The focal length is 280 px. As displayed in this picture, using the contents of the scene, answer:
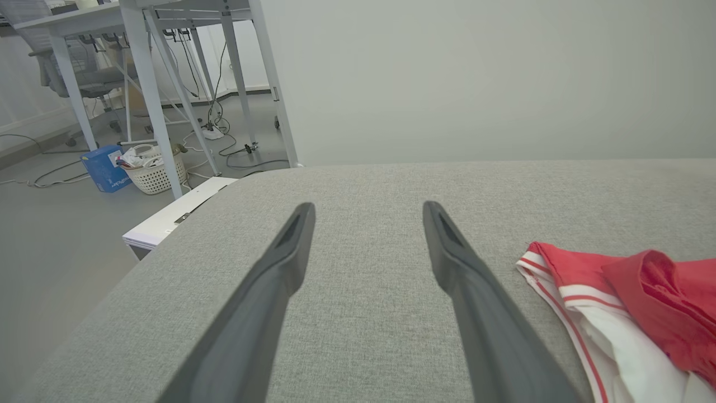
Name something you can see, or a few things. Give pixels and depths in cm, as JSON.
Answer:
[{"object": "garment", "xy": [632, 303], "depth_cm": 17.2}, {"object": "basket", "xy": [154, 172], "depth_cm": 125.8}, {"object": "blue box", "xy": [103, 168], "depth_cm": 134.1}]

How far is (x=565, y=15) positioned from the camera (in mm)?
484

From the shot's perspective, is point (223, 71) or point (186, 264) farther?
point (223, 71)

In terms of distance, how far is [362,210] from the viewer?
0.35 meters

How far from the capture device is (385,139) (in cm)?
69.8

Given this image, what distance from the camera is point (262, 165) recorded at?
4.794 ft

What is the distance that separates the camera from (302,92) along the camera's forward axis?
676 millimetres

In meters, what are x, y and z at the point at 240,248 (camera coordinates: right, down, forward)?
(-0.138, 0.067, 0.321)

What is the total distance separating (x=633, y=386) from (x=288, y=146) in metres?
0.76

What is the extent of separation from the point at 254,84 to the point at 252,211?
8.895 feet

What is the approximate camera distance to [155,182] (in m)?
1.28

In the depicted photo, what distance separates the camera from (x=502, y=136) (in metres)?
0.63

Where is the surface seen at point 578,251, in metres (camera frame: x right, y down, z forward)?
(0.197, 0.054, 0.237)

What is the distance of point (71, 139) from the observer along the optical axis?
7.388 feet

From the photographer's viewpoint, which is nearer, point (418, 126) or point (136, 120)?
point (418, 126)

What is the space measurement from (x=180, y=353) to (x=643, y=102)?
33.57 inches

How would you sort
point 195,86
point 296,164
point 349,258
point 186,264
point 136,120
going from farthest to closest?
point 195,86
point 136,120
point 296,164
point 186,264
point 349,258

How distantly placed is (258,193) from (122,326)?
0.23 meters
